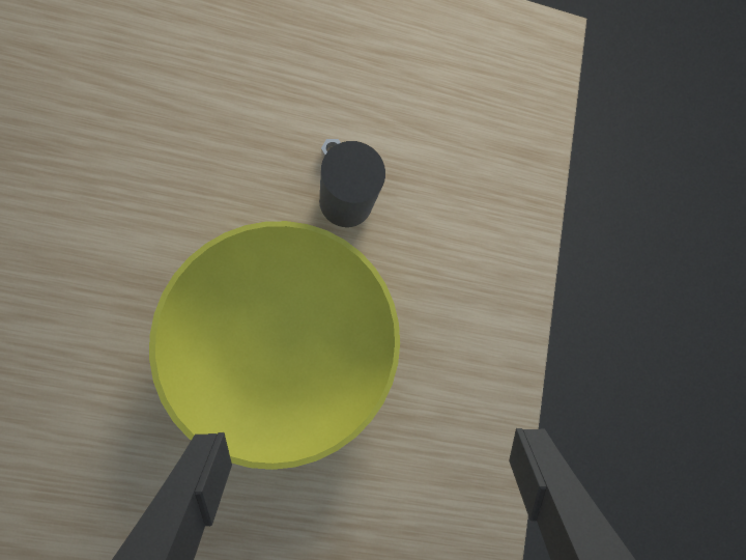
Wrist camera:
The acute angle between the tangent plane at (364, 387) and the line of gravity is 43 deg.
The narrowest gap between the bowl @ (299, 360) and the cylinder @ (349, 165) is 13 millimeters.
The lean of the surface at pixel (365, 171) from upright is 90 deg.
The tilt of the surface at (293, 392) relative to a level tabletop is 0 deg.
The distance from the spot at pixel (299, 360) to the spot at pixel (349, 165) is 115 millimeters.
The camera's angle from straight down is 11 deg.
